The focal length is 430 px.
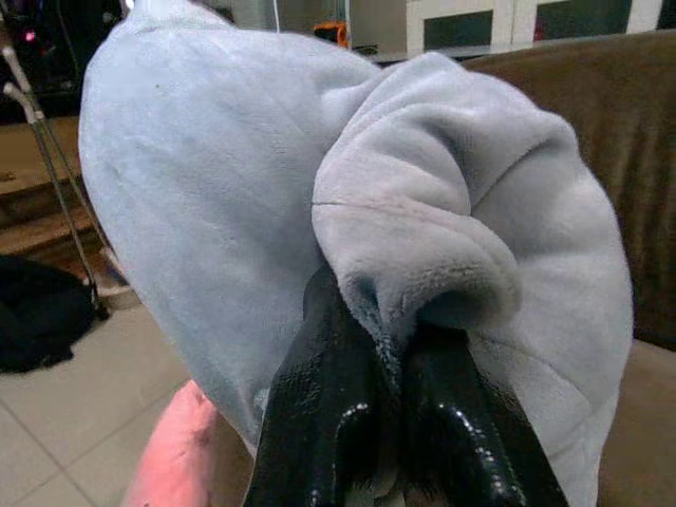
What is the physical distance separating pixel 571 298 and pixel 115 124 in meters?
0.13

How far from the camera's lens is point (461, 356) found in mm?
63

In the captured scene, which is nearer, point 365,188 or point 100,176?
point 365,188

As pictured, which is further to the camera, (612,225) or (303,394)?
(612,225)

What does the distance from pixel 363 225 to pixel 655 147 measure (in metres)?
0.60

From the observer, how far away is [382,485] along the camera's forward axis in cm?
6.6

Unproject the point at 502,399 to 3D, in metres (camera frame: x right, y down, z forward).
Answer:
(0.023, 0.021, 0.060)

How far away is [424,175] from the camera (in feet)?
0.27

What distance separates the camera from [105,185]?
12.3cm

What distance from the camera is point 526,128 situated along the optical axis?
0.10m

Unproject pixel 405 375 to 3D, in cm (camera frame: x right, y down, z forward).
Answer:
(1.0, 1.8, 6.4)

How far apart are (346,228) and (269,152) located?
0.136 feet

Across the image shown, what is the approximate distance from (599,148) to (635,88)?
0.08 metres

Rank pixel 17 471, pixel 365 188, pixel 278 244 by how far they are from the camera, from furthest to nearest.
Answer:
1. pixel 17 471
2. pixel 278 244
3. pixel 365 188

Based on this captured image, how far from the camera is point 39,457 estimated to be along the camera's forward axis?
0.91 metres

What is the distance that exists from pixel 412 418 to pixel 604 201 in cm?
8.7

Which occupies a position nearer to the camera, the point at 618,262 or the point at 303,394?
the point at 303,394

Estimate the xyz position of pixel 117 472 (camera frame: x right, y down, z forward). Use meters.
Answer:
(-0.454, 0.444, 0.862)

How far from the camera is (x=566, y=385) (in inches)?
3.81

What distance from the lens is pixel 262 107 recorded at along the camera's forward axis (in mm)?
108

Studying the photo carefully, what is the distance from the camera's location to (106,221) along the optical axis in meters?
0.12

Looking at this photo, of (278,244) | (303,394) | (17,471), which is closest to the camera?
(303,394)

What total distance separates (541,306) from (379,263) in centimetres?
5.1
